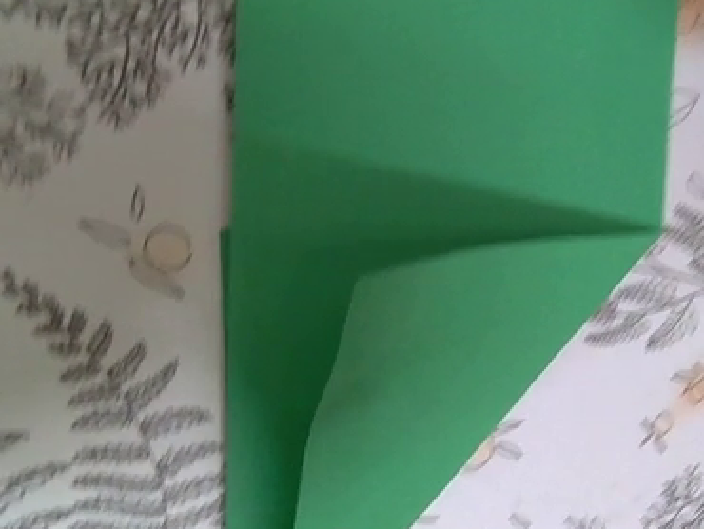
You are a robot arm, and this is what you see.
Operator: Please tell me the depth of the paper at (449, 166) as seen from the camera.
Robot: around 14.4 cm
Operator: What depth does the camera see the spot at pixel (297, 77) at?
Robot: around 13.3 cm
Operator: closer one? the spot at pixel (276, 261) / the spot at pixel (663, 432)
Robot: the spot at pixel (276, 261)
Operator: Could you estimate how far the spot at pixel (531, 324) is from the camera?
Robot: around 15.4 cm
